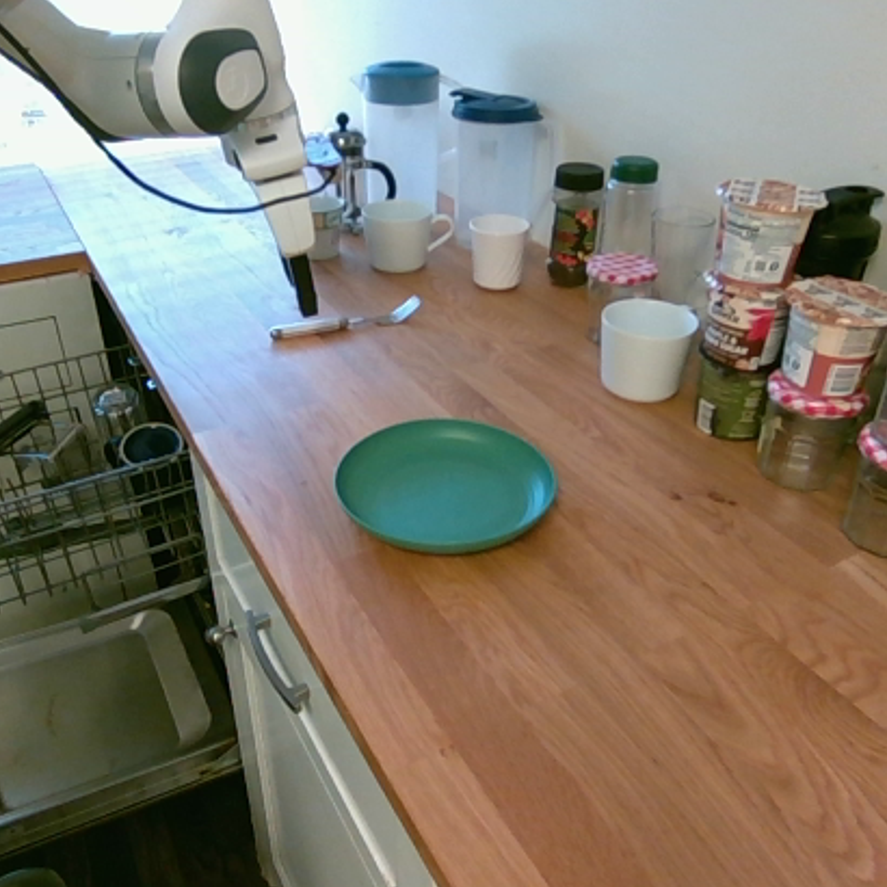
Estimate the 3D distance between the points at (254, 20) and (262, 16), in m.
0.01
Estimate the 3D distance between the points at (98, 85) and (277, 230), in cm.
20.2
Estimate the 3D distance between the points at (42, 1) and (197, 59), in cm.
13.3
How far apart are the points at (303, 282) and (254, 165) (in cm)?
14.9
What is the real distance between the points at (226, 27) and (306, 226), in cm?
18.9
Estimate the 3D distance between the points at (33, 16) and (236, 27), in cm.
16.9
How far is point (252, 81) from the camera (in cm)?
76.0
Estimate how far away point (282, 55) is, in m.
0.81
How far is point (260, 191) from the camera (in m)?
0.81
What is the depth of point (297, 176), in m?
0.82
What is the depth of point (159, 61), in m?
0.72
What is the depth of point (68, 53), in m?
0.73
